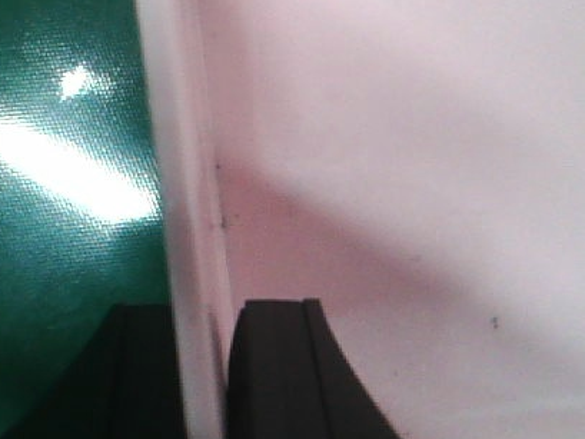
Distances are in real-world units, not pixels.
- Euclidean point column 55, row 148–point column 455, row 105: 10.6 cm
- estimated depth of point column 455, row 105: 17.9 cm
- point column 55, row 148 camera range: 18.9 cm
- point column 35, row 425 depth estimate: 7.8 cm
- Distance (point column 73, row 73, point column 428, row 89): 9.4 cm
